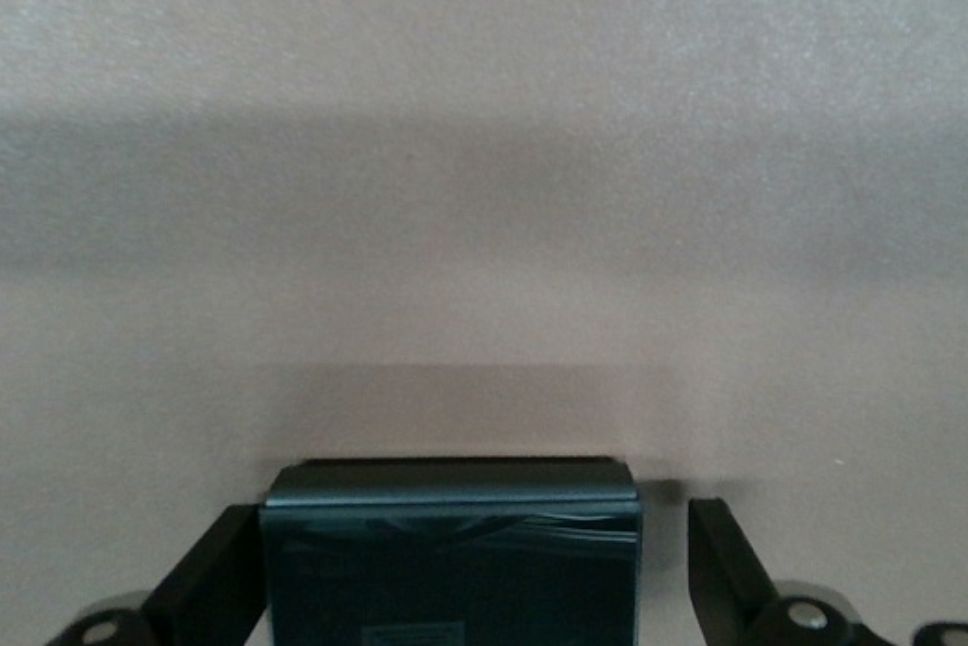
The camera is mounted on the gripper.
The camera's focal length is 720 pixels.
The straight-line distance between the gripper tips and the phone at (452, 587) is 0.03 m.
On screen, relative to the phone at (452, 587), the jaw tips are higher.
